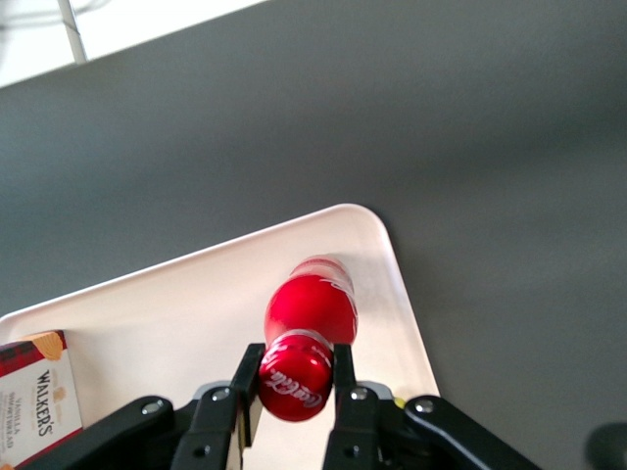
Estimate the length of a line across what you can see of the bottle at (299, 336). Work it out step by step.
Actual size ~ 4.1 cm
Edge pixels: (265, 333), (352, 342)
Size in pixels = sqrt((352 - 265)**2 + (342 - 333)**2) = 87 px
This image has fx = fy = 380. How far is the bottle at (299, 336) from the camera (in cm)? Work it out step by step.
Depth = focal length * actual size / size in pixels = 380 * 4.1 / 87 = 17.9 cm
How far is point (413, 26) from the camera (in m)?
0.318
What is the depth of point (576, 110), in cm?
30.9
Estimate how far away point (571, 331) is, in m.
0.308
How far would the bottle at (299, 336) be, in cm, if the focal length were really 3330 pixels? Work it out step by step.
Depth = focal length * actual size / size in pixels = 3330 * 4.1 / 87 = 156.9 cm
